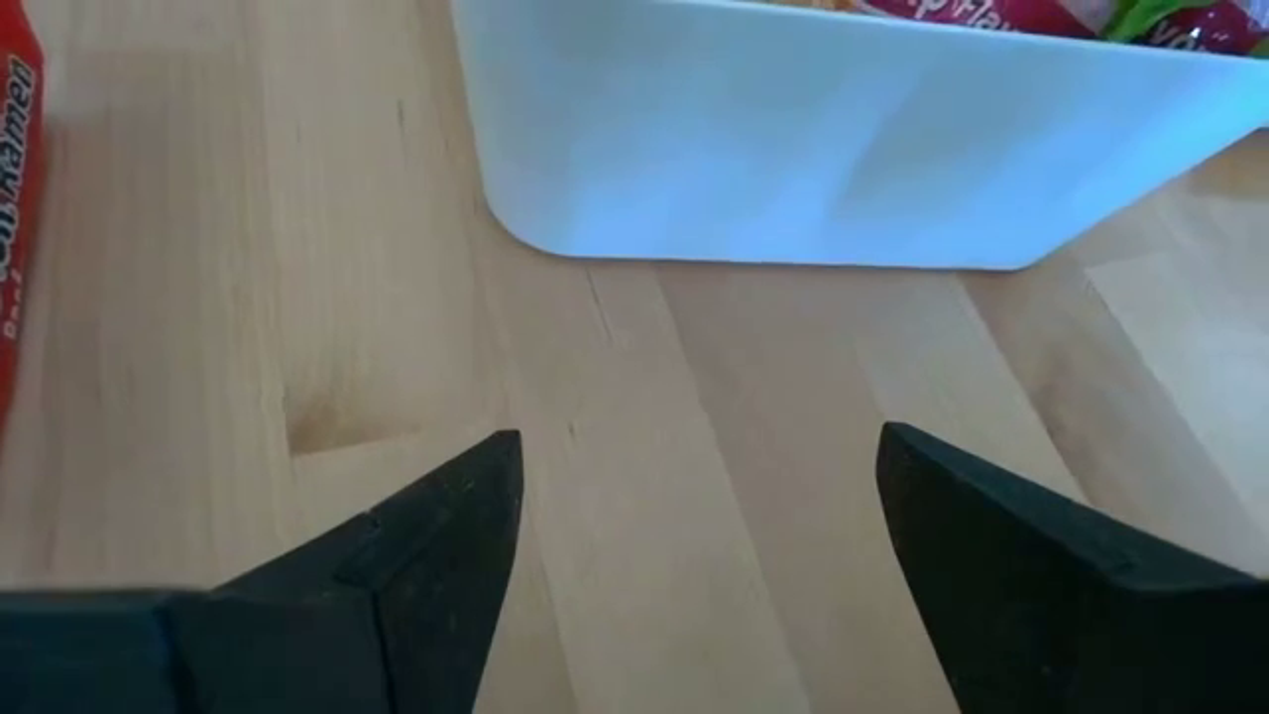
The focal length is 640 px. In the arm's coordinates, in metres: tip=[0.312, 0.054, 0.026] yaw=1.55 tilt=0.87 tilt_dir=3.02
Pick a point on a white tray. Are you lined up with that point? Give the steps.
White tray: pixel (710, 129)
Where the gripper would land, going straight down: (657, 526)
Offset right in the image ~ 0.005 m
Offset up in the image ~ 0.070 m
Image right, in the arm's axes = (cos(yaw), sin(yaw)) = (cos(1.55), sin(1.55)) = (0.021, 1.000)
Image up, in the arm's axes = (-sin(yaw), cos(yaw)) = (-1.000, 0.021)
Move = offset right * image right + offset up * image up = 0.005 * (0.021, 1.000) + 0.070 * (-1.000, 0.021) = (-0.070, 0.006) m
Target = tip + move = (0.312, 0.054) + (-0.070, 0.006) = (0.242, 0.060) m
Length of the move = sqrt((-0.070)**2 + 0.006**2) = 0.070 m
Lined up (within 0.02 m)? 0.070 >= 0.02, so no
